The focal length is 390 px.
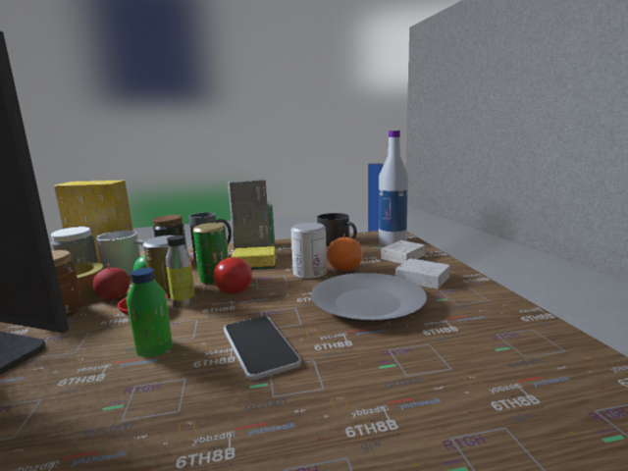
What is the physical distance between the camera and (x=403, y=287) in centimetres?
75.0

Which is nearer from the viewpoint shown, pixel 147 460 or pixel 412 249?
pixel 147 460

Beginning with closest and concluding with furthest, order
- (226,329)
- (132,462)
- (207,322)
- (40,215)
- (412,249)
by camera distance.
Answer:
(132,462) → (40,215) → (226,329) → (207,322) → (412,249)

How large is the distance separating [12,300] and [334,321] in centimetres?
44.3

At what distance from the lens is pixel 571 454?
0.378m

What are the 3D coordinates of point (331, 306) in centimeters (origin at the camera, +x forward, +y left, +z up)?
(69.0, -3.0, -12.5)

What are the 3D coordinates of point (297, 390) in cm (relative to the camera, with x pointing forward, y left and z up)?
(48.7, 2.0, -19.1)

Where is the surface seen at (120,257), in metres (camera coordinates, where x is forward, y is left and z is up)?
(0.889, 0.439, -0.050)

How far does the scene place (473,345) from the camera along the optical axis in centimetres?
56.9

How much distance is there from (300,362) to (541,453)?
11.29 inches

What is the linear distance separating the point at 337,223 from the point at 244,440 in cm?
70.4

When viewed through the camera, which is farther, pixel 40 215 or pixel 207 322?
pixel 207 322

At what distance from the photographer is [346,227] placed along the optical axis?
1077mm

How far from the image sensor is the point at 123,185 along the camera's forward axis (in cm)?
97.8

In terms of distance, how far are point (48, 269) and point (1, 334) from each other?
0.310 m

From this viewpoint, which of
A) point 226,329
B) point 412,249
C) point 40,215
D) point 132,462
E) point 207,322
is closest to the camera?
point 132,462

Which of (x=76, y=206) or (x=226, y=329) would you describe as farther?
(x=76, y=206)

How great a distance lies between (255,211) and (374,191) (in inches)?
68.67

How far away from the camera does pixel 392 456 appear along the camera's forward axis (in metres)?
0.383

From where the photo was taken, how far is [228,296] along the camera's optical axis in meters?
0.771

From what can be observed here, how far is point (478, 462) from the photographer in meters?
0.373

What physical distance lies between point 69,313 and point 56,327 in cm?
28.3

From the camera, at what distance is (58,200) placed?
941mm
